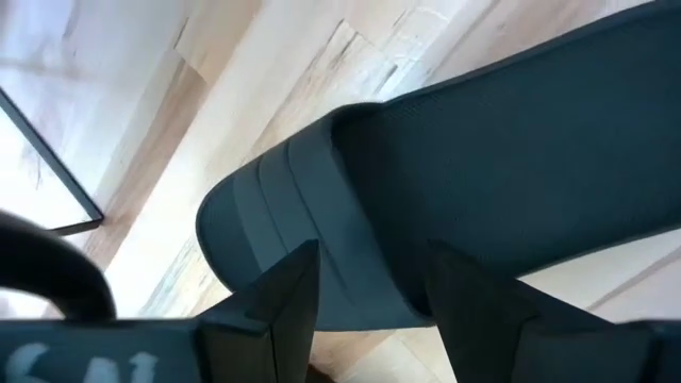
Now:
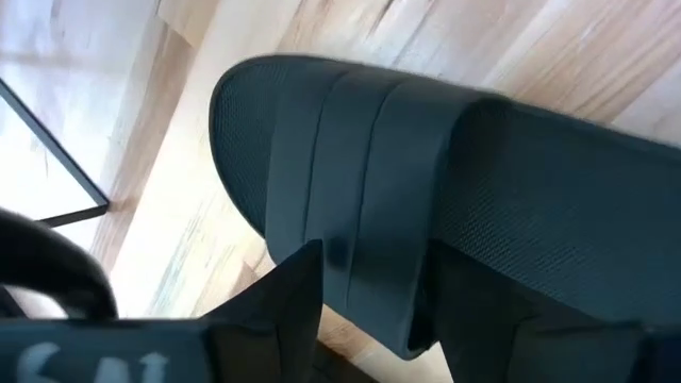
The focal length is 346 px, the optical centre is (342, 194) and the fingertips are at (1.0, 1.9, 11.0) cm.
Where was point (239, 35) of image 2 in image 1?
[255, 80]
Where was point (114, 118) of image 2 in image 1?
[119, 137]
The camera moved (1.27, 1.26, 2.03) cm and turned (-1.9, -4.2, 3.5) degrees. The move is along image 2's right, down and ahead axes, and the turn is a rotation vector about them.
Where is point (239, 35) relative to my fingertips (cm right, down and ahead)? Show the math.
In image 1: (255, 80)
Lens distortion: small
With the camera's turn undone = (255, 80) rotated by (1.9, 4.2, -3.5) degrees = (274, 74)
Disparity in y = 74 - 35 = 39 px
Pixels from centre = 74 - 194 = -120 px
Depth = (focal length * move down - pixels from centre * move ahead) / disparity = (346 * 1.26 - (-120) * 2.03) / 39 = (435.96 - (-243.6)) / 39 = 679.56 / 39 = 17.4 cm
Right of the camera = (x - centre x) * depth / focal length = (239 - 342) * 17.4 / 346 = -5.2 cm
Down from the camera = (y - centre y) * depth / focal length = (35 - 194) * 17.4 / 346 = -8.0 cm
From the fingertips = (right, down, depth) - fingertips = (-5.2, -8.0, 17.4) - (1.0, 1.9, 11.0) = (-6.2, -9.9, 6.4) cm
Would closing now pinch that exact spot? no
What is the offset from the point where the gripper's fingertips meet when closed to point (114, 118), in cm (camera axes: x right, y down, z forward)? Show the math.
In image 1: (119, 137)
Lens distortion: small
With the camera's turn undone = (119, 137) rotated by (1.9, 4.2, -3.5) degrees = (149, 140)
Disparity in x = 149 - 114 = 35 px
Pixels from centre = 149 - 342 = -193 px
Depth = (focal length * move right - pixels from centre * move ahead) / disparity = (346 * 1.27 - (-193) * 2.03) / 35 = (439.42 - (-391.79)) / 35 = 831.21 / 35 = 23.7 cm
Right of the camera ≈ -15.9 cm
Down from the camera ≈ -5.3 cm
From the fingertips = (right, down, depth) - fingertips = (-15.9, -5.3, 23.7) - (1.0, 1.9, 11.0) = (-16.9, -7.2, 12.7) cm
Would closing now pinch that exact spot? no
